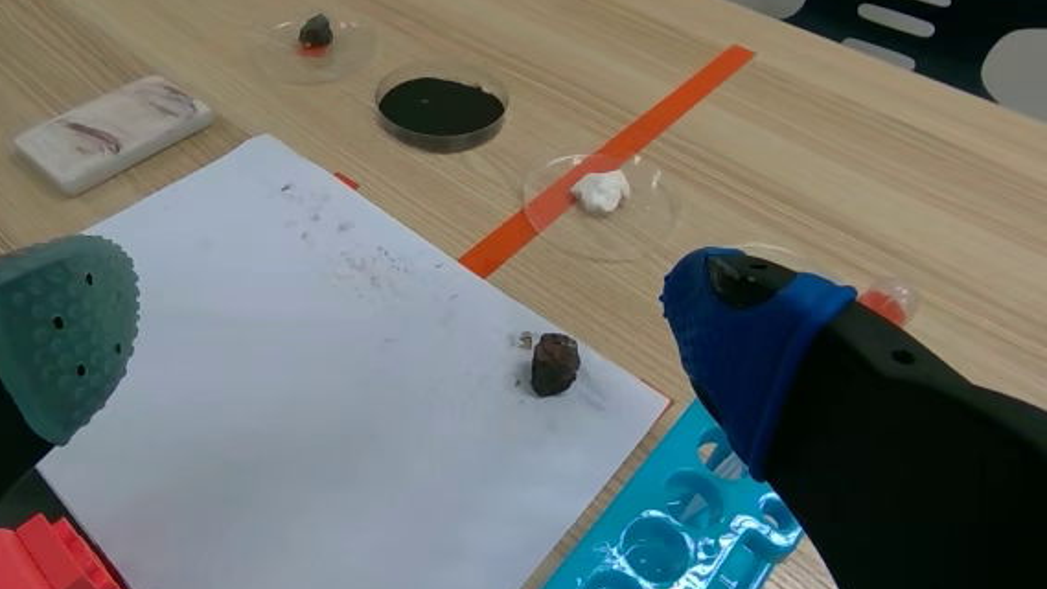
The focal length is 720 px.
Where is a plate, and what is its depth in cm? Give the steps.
Pixel: (115, 129)
Endpoints: (36, 169), (194, 98)
Size in pixels = sqrt((194 - 36)^2 + (169 - 98)^2) = 173 px
True size ≈ 10.0 cm
Distance from the camera = focal length * true size / size in pixels = 720 * 10.0 / 173 = 41.6 cm
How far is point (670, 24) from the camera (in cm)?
57.0
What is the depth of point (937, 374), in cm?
7.5
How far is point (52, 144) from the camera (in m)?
0.42
